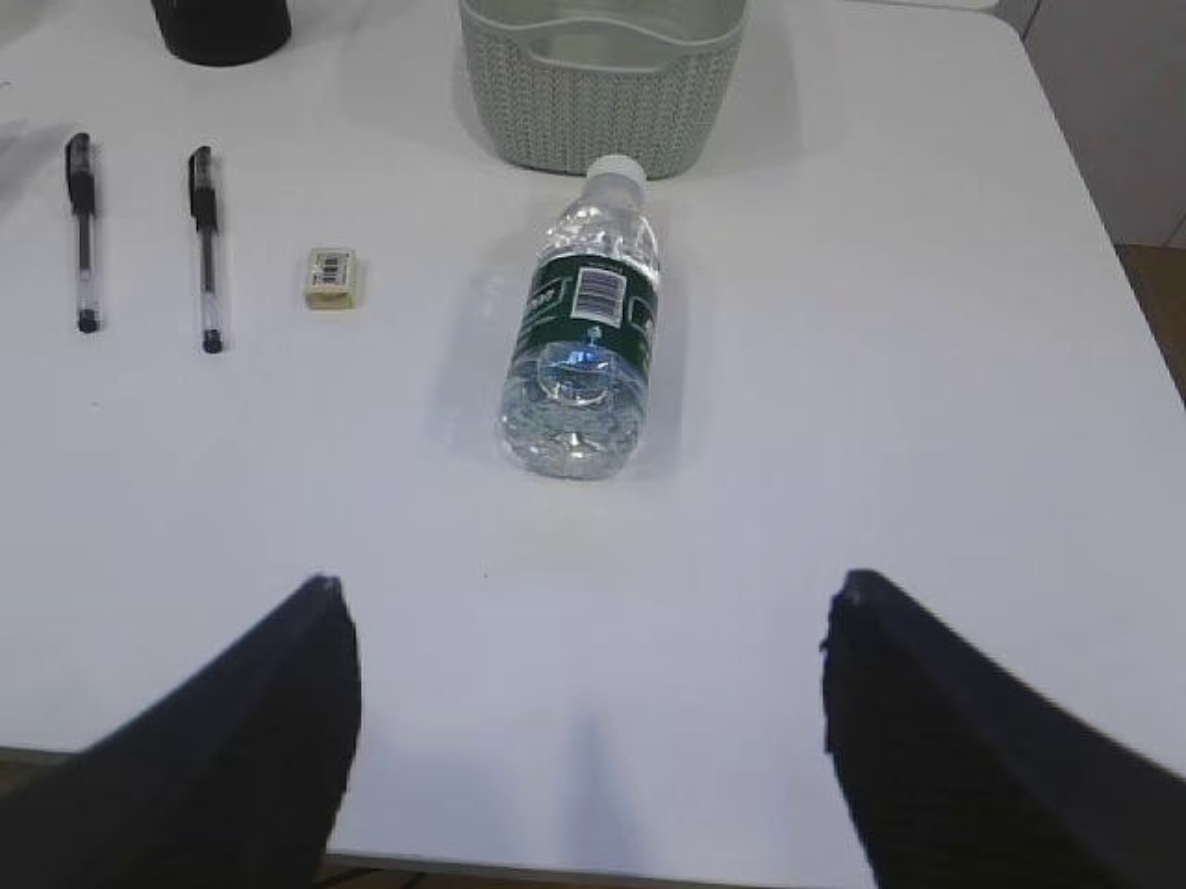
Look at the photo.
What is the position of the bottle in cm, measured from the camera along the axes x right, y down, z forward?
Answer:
(-0.9, -0.8, 36.0)
